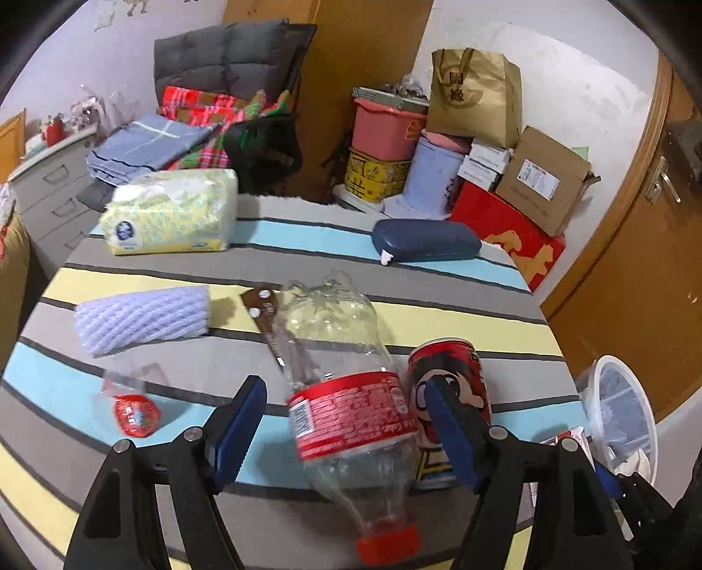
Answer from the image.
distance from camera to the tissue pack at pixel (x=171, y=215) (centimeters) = 18
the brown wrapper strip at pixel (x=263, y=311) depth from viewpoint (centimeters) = 18
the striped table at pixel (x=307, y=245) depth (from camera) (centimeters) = 26
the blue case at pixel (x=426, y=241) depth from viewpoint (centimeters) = 27
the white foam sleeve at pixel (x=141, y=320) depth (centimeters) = 14
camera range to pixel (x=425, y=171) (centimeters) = 80
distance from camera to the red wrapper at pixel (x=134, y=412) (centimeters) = 10
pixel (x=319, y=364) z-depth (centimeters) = 12
